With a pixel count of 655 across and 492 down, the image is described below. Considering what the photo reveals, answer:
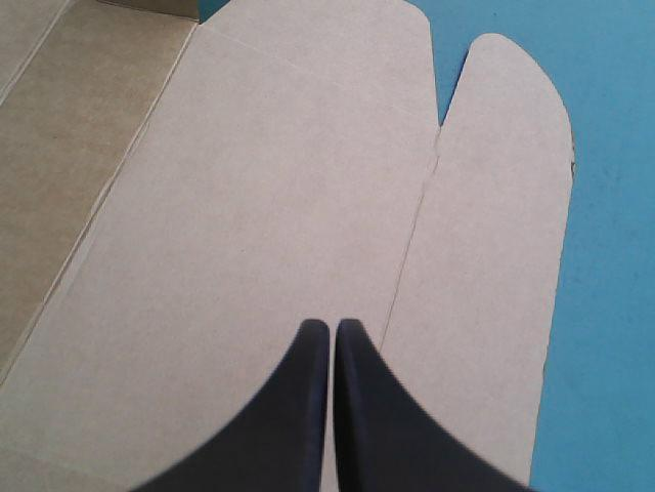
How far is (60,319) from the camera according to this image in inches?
11.14

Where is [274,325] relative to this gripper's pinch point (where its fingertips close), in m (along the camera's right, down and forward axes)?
(-0.031, 0.029, 0.176)

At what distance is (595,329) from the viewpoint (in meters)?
0.326

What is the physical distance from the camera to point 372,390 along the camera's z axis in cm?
8.7

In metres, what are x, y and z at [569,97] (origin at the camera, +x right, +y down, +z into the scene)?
(0.187, -0.095, 0.391)

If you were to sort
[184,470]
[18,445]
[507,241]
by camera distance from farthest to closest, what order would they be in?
[507,241]
[18,445]
[184,470]

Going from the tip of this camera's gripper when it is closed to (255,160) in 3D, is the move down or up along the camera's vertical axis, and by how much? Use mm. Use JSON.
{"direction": "up", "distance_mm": 73}

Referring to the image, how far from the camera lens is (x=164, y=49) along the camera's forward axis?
1.143 ft

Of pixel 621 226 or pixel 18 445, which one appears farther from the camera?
pixel 621 226

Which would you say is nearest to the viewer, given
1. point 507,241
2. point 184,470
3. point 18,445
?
point 184,470

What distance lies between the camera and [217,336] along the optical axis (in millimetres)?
291

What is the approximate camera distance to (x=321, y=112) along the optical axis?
14.00 inches

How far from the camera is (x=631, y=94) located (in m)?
0.400

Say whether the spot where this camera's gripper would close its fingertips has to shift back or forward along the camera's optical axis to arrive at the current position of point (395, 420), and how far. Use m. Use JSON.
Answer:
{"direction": "back", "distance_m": 0.045}

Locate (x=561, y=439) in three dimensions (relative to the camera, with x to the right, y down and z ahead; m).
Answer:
(0.138, 0.127, 0.299)

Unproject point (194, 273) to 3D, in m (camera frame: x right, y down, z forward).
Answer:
(-0.078, 0.030, 0.302)

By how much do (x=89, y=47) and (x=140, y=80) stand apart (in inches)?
1.60

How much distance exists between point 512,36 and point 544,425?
0.288 metres

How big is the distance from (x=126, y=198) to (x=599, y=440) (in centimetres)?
31.8

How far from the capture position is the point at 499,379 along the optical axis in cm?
30.7

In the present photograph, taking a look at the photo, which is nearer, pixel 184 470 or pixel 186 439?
pixel 184 470

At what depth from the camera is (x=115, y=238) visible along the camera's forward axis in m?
0.302

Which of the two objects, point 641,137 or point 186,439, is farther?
point 641,137

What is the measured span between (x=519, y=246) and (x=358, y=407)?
0.945 feet

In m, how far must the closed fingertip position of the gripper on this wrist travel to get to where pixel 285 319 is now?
0.181

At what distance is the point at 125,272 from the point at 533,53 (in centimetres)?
34.0

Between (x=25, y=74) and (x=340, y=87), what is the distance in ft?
0.677
